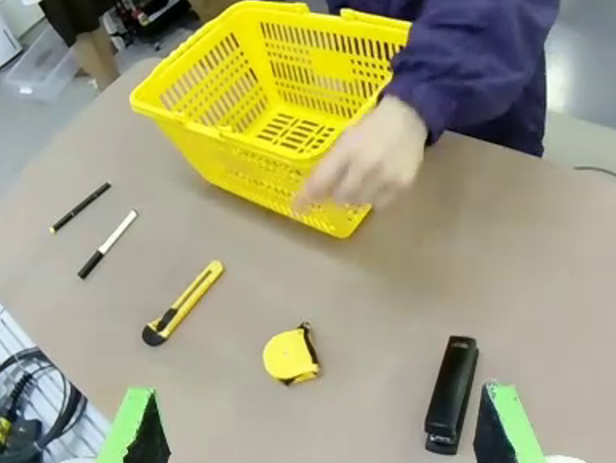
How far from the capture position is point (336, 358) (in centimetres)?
64.6

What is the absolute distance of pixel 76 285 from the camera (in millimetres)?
840

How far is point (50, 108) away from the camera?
309.5 centimetres

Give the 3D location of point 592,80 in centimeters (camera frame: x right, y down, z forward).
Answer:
(114.6, -60.0, 209.1)

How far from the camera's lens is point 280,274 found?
74.4 centimetres

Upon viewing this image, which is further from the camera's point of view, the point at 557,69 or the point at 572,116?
the point at 557,69

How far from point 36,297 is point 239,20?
21.19 inches

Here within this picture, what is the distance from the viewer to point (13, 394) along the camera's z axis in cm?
89.9

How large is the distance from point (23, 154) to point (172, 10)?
121.8cm

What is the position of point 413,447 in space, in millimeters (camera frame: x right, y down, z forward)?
(107, 220, 556)

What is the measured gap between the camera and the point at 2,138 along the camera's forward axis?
3.07 meters

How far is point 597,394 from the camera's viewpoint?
20.81 inches

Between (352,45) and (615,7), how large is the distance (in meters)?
2.25

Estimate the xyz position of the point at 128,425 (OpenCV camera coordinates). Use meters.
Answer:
(-0.039, 0.043, 0.119)

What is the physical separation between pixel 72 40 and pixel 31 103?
115.6 centimetres

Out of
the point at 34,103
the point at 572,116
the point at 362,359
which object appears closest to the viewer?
the point at 362,359

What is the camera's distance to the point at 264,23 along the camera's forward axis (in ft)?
2.78

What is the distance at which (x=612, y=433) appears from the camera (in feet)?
1.64

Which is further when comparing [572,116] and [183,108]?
[572,116]

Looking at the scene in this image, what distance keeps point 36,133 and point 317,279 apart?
2.77m

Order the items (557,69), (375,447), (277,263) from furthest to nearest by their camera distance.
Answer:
(557,69) > (277,263) > (375,447)

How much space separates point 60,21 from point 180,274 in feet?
6.25

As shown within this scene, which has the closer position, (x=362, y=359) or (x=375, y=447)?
(x=375, y=447)
